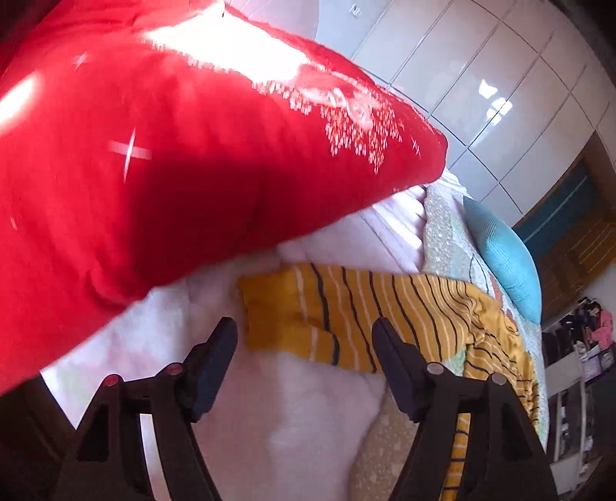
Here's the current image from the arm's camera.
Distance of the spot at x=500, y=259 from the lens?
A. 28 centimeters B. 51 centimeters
B
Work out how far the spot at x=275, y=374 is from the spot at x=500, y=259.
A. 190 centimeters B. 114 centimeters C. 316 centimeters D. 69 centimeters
D
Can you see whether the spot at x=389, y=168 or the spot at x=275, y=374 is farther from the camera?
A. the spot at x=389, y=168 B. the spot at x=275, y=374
A
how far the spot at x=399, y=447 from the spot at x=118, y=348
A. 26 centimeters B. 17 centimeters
A
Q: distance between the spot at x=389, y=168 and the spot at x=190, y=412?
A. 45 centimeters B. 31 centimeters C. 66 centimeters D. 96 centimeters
B
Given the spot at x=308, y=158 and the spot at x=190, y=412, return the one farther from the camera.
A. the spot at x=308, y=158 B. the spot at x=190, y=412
A
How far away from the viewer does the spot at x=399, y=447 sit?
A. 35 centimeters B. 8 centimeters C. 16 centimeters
C
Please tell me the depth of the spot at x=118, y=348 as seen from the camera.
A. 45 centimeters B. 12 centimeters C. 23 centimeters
B
